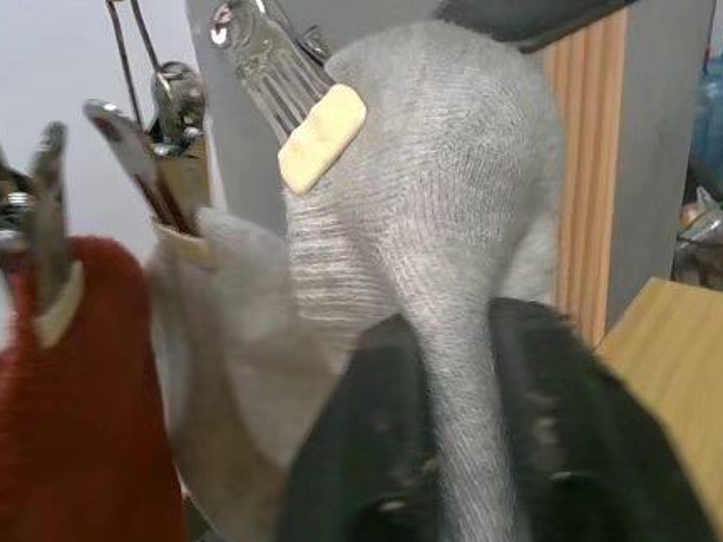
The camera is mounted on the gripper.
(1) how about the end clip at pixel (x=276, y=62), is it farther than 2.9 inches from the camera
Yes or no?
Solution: Yes.
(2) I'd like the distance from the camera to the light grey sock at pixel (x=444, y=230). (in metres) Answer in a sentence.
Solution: The camera is separated from the light grey sock at pixel (x=444, y=230) by 0.103 metres.
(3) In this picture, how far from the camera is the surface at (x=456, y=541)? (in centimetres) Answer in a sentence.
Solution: Seen from the camera, the surface at (x=456, y=541) lies at a depth of 8.2 centimetres.
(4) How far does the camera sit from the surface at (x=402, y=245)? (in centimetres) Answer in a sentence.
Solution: Along the camera's viewing axis, the surface at (x=402, y=245) is 10.4 centimetres out.
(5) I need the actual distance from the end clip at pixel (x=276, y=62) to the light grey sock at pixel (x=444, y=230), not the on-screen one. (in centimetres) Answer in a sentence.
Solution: The distance separating the end clip at pixel (x=276, y=62) and the light grey sock at pixel (x=444, y=230) is roughly 6.3 centimetres.
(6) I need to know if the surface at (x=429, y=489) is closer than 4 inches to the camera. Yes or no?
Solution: Yes.
